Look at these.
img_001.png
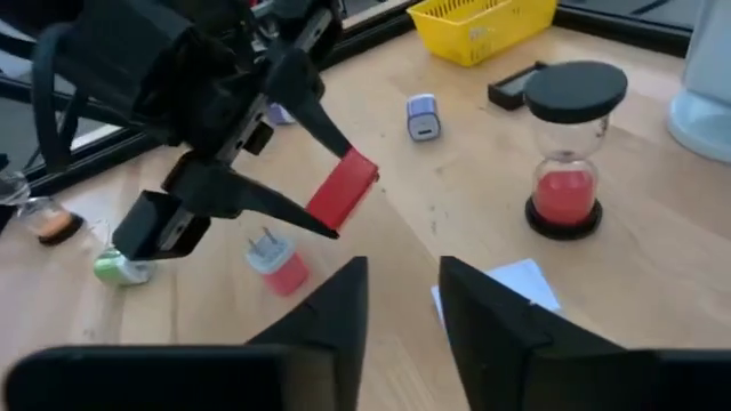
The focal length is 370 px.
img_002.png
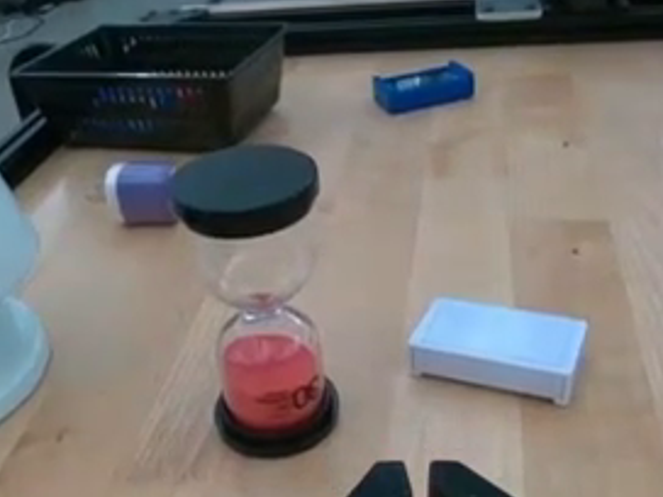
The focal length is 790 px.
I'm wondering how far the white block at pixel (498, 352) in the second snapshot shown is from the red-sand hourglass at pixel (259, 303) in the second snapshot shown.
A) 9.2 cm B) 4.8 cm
A
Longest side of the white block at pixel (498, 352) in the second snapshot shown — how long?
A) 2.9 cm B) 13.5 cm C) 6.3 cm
C
